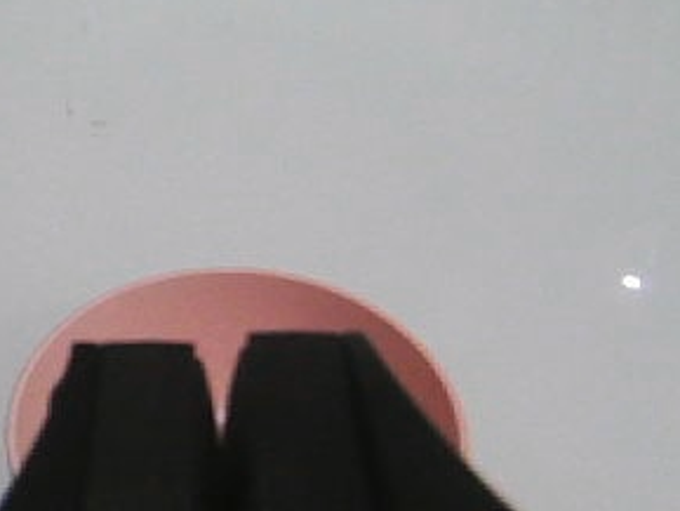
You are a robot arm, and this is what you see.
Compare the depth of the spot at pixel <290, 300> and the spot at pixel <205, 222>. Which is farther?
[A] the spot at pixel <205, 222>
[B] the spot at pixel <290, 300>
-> A
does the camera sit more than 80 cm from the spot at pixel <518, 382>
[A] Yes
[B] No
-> B
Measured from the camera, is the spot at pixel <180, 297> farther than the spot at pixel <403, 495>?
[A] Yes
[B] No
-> A
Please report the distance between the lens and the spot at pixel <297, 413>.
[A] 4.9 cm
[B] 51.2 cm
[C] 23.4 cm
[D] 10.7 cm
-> D
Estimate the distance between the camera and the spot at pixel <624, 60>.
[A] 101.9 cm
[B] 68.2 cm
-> B
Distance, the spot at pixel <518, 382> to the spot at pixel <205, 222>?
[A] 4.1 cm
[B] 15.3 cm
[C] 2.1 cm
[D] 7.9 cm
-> B
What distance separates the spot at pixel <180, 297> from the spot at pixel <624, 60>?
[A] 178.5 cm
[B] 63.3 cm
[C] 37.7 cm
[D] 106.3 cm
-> C
